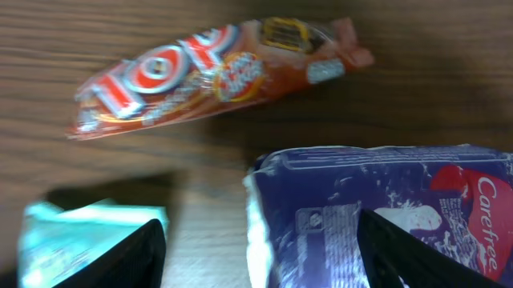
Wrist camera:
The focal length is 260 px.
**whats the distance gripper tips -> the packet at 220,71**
It measures 8.9 cm.

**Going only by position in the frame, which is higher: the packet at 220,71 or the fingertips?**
In the frame, the packet at 220,71 appears higher than the fingertips.

